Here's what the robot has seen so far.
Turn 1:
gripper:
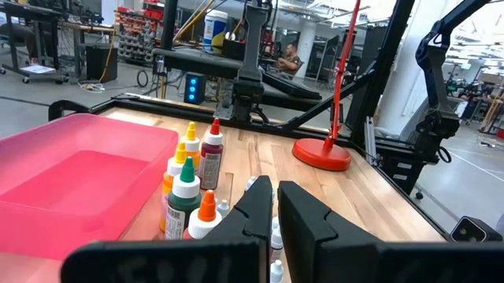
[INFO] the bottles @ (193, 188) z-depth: 0.26 m
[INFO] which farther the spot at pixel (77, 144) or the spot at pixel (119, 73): the spot at pixel (119, 73)
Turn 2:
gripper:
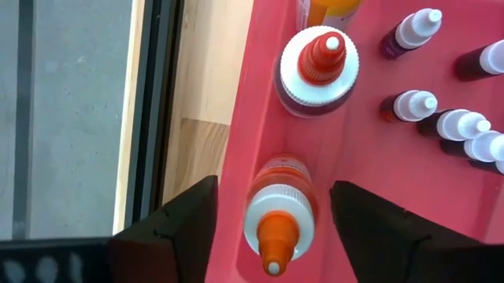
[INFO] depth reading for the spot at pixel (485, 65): 0.14 m
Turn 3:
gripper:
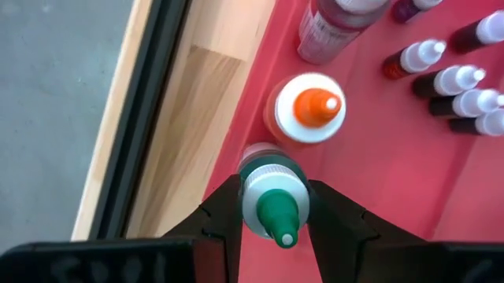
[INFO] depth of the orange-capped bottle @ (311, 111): 0.09 m
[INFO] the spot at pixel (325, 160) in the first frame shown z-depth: 0.59 m
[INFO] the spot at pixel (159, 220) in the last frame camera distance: 0.20 m
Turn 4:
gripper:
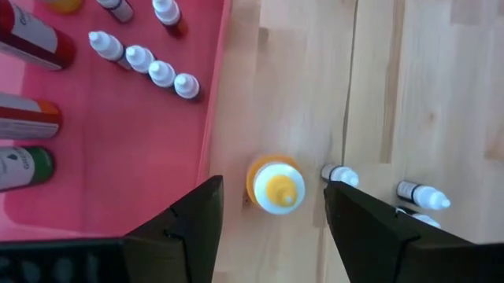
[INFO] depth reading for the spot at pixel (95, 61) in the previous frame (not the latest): 1.02 m
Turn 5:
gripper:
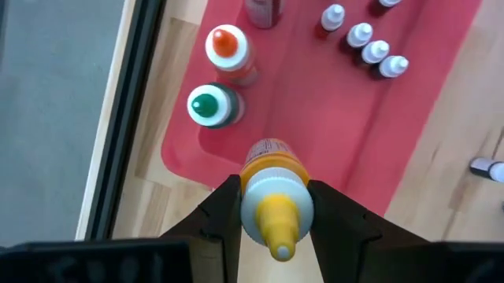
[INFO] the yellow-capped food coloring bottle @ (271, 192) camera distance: 0.09 m
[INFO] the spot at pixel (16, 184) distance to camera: 1.21 m
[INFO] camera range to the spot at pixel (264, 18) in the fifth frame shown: 0.22 m
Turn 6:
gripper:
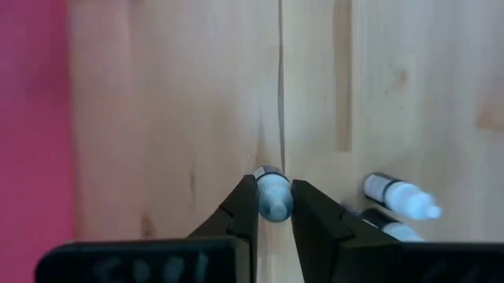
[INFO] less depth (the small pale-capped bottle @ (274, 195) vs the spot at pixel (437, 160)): the small pale-capped bottle @ (274, 195)
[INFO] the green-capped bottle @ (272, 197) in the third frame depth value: 0.09 m
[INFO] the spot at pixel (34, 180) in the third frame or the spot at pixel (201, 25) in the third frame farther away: the spot at pixel (34, 180) in the third frame
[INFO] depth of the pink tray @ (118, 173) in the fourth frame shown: 0.22 m
